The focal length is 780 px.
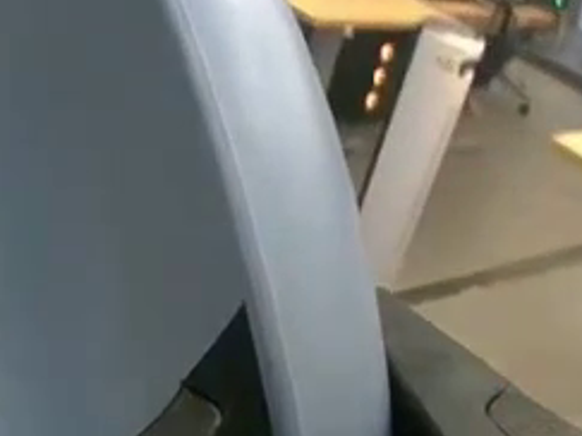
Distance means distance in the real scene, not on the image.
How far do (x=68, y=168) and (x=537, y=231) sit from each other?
3.12 m

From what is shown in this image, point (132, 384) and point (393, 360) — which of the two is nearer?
point (393, 360)

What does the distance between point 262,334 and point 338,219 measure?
0.044 ft

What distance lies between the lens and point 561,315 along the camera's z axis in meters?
2.61

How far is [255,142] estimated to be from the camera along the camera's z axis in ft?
0.23

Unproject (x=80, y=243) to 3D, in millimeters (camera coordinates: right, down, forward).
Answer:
(-47, 5, 173)

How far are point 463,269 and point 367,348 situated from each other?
2.70m

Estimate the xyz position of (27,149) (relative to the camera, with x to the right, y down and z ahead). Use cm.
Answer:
(-6.3, -1.6, 18.4)

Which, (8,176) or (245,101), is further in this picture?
(8,176)

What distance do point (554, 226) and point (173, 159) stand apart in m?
3.26

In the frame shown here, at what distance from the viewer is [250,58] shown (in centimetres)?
7.1

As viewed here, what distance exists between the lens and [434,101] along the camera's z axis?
1.78 meters

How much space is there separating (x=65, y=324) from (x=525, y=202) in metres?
3.34

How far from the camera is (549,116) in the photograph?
4465mm

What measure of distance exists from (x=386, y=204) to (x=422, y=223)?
1049 mm

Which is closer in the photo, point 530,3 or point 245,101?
point 245,101

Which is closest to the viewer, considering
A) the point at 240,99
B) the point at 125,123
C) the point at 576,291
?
the point at 240,99

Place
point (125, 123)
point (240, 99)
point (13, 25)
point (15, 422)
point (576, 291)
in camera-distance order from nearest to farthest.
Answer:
point (240, 99) → point (125, 123) → point (13, 25) → point (15, 422) → point (576, 291)

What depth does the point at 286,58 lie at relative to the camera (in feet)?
0.24

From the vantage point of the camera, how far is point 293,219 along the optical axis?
69 millimetres

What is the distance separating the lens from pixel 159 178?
14.1 centimetres

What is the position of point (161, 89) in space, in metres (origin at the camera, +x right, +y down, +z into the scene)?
(-0.022, -0.022, 0.132)

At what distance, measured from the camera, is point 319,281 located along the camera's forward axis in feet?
0.23
